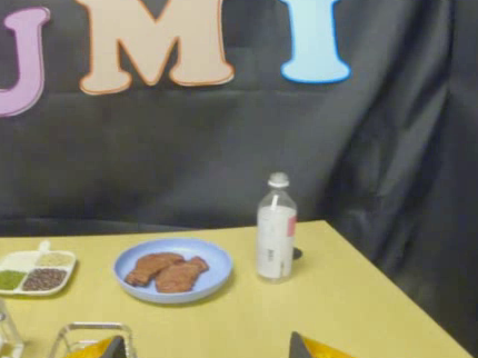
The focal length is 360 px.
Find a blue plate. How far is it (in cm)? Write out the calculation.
Position in the image: (187, 247)
Edge pixels: (113, 271), (231, 271)
Apparent size = 231 - 113 = 118 px
True size: about 21.1 cm
Distance = focal length * true size / apparent size = 360 * 21.1 / 118 = 64.4 cm
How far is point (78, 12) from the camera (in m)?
0.703
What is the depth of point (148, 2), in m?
0.713
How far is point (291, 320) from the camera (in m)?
0.507
